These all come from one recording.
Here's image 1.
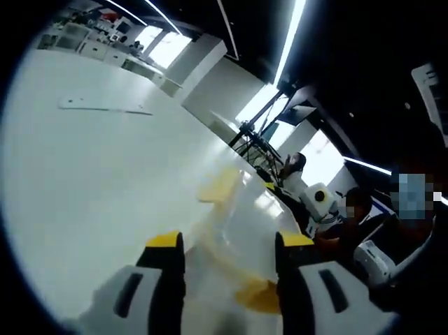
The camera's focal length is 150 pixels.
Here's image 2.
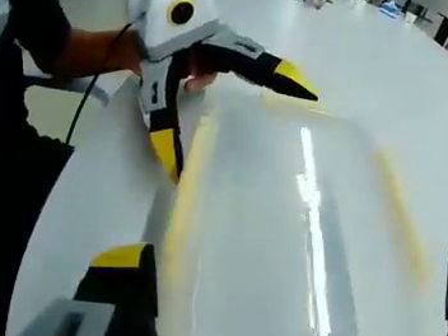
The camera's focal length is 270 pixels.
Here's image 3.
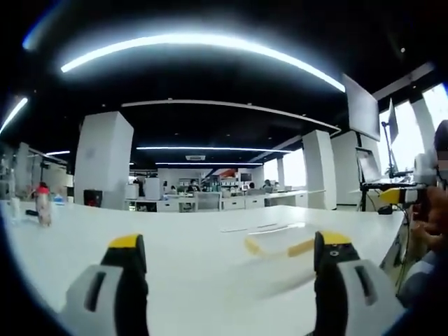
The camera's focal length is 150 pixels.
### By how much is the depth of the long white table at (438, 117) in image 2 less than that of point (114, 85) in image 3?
1331 mm

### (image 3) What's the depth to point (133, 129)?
3404 mm

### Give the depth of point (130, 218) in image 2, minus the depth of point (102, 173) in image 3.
-1800 mm

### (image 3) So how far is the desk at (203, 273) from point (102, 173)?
2860 mm

